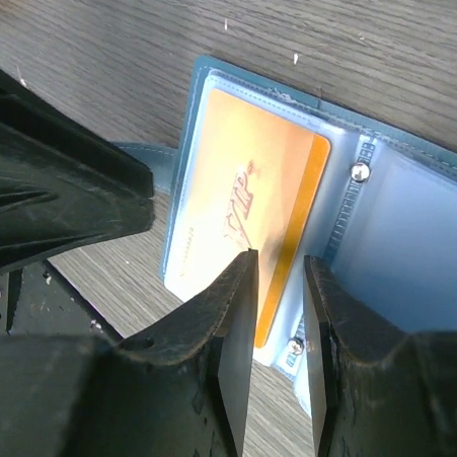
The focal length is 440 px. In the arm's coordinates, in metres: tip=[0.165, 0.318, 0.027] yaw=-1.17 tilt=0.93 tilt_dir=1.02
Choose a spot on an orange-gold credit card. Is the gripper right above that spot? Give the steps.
Orange-gold credit card: at (259, 155)
Where the gripper would land: (281, 263)
Gap right in the picture ≈ -0.009 m
Gap up in the picture ≈ 0.037 m
Picture right, in the arm's axes = (cos(yaw), sin(yaw)) = (cos(-1.17), sin(-1.17)) = (0.390, -0.921)
Picture up, in the arm's axes = (-sin(yaw), cos(yaw)) = (0.921, 0.390)
Move = gap right × picture right + gap up × picture up = -0.009 × (0.390, -0.921) + 0.037 × (0.921, 0.390) = (0.031, 0.023) m
Target = tip + move = (0.165, 0.318) + (0.031, 0.023) = (0.196, 0.341) m
Length of the move = √(0.031² + 0.023²) = 0.039 m
Lined up (within 0.02 m)? 0.039 ≥ 0.02, so no
